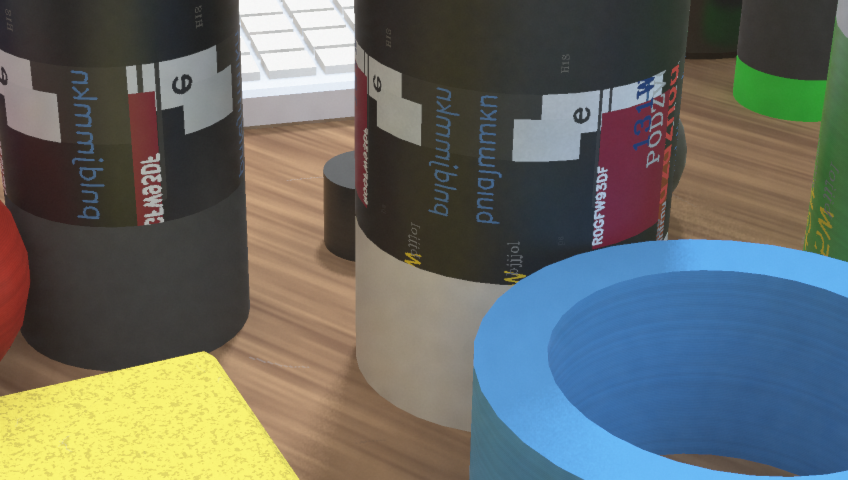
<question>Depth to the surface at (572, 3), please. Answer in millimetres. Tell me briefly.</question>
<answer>It's 329 mm away.</answer>
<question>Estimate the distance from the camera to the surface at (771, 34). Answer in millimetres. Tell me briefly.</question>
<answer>The surface at (771, 34) sits about 538 mm away.</answer>
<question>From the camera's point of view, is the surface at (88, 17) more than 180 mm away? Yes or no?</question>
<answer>Yes.</answer>
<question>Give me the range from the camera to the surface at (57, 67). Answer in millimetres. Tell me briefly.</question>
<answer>Around 363 mm.</answer>
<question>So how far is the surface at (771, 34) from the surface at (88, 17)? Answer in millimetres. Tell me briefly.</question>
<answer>Around 263 mm, point to point.</answer>
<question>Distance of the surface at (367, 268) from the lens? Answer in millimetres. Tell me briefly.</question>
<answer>Looks like 382 mm.</answer>
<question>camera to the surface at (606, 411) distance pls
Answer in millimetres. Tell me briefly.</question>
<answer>Looks like 358 mm.</answer>
